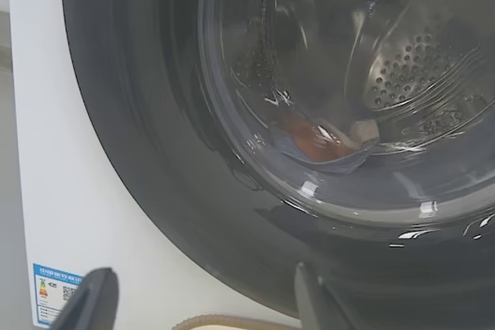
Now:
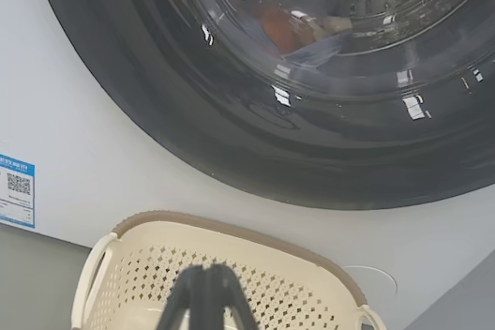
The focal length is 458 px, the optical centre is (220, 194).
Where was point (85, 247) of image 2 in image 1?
out of view
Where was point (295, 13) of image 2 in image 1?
[323, 129]
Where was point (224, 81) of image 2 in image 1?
[261, 195]
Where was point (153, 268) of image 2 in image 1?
out of view
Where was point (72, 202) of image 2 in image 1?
[123, 310]
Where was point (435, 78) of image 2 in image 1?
[463, 178]
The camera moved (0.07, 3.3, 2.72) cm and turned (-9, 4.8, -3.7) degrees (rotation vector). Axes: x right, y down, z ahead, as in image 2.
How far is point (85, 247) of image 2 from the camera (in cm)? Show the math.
Same point in image 1: out of view, so can't triangulate
Depth by eye ~ 56.0 cm
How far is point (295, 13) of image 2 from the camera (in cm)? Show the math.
Same point in image 1: (323, 129)
Lens distortion: small
With the camera's turn undone = (323, 129) rotated by (9, -4.8, 3.7) degrees = (292, 61)
Shift in y = 61 - 13 = 48 px
Pixels from centre = 61 - 194 = -133 px
Depth = (focal length * move down - pixels from centre * move ahead) / shift = (458 * 3.3 - (-133) * 2.72) / 48 = (1511.4 - (-361.76)) / 48 = 1873.16 / 48 = 39.0 cm
